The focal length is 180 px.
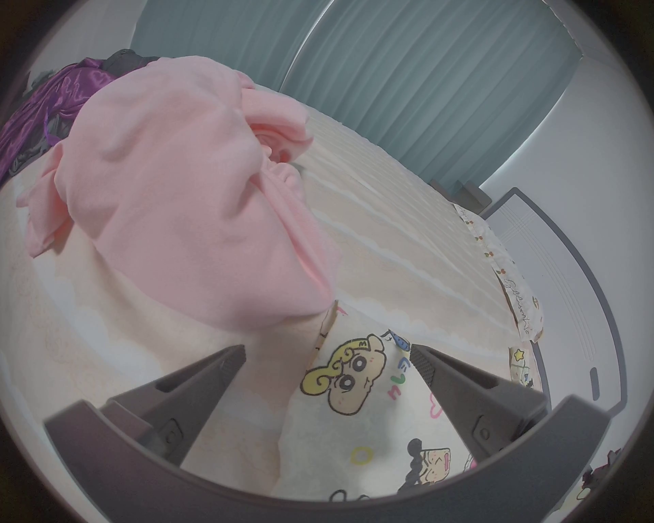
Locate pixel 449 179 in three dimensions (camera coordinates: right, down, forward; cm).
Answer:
(104.9, -68.8, 121.4)

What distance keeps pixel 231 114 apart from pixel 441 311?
0.748 feet

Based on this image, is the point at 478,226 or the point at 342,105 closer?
the point at 478,226

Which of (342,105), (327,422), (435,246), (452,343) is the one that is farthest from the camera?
(342,105)

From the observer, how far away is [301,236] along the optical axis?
2.84 inches

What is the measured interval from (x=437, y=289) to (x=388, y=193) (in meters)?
0.21

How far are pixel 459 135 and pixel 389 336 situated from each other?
1.57m

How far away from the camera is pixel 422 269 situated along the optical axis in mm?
198

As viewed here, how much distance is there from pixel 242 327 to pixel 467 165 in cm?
176.5

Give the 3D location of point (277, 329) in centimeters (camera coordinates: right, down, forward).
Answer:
(-2.3, 3.3, 8.0)

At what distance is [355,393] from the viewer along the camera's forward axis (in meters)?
0.07

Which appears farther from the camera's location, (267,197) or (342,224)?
(342,224)

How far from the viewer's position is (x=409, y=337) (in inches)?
4.69

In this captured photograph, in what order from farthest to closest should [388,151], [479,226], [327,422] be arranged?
[388,151] → [479,226] → [327,422]

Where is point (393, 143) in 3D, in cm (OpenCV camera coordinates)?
(48.3, -82.6, 105.4)

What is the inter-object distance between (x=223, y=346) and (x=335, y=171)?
0.841 feet

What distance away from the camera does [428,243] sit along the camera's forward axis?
0.27 meters

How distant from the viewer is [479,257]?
0.51m

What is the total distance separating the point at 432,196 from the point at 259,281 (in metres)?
0.83

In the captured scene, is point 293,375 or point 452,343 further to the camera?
point 452,343

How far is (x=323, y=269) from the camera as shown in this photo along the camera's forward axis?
0.08 metres

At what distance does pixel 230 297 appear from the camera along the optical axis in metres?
0.06

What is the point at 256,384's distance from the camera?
0.203 ft
